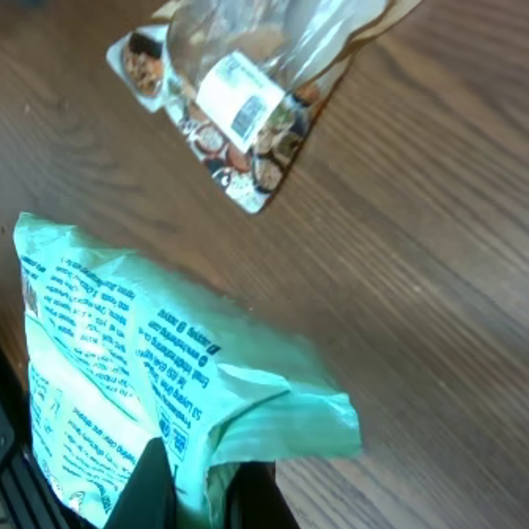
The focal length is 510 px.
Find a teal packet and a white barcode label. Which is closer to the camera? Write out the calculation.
Teal packet: pixel (158, 364), depth ≈ 9.3 cm
White barcode label: pixel (240, 96), depth ≈ 28.7 cm
Compare the depths: 9.3 < 28.7
Closer: teal packet
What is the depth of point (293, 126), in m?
0.282
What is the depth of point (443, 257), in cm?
24.2
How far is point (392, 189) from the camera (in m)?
0.260
